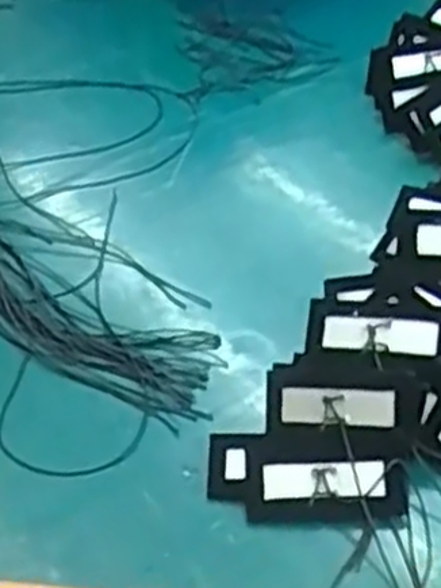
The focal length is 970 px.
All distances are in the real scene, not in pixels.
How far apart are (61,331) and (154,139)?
19.2 centimetres

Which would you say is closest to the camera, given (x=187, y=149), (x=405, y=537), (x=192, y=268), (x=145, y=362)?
(x=405, y=537)

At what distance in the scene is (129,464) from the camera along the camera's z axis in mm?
479

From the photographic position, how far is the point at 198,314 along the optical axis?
55.3 centimetres

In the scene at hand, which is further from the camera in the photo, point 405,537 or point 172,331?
point 172,331

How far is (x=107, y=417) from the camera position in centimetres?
50.2

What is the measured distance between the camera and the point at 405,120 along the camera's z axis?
2.160 ft

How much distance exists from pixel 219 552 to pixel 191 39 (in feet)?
1.530

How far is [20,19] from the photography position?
837 mm

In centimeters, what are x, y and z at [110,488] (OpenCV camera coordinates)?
(-5.4, 9.6, 47.0)

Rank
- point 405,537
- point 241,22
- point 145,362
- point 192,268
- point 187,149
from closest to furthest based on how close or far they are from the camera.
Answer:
1. point 405,537
2. point 145,362
3. point 192,268
4. point 187,149
5. point 241,22

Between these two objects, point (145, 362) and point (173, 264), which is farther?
point (173, 264)

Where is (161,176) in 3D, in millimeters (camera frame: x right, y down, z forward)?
(-40, -78, 652)

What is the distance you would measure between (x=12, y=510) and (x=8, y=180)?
26.4 cm

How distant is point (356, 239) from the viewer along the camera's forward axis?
0.594 metres

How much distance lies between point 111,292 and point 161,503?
156 mm

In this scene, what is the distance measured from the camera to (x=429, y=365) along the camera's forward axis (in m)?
0.454

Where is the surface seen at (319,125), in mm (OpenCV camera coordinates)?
(70, -119, 693)

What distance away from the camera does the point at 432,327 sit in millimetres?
460

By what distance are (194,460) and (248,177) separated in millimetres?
230

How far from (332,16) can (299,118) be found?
0.137 meters

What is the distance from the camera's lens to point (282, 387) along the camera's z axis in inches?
18.68

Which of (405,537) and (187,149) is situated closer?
(405,537)
